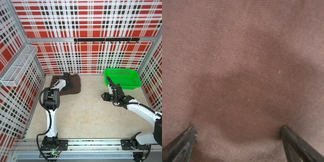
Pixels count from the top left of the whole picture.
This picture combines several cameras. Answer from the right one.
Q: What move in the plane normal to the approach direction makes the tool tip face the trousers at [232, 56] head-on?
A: left 4 mm / up 68 mm
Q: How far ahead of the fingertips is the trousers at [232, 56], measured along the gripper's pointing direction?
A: 26 mm
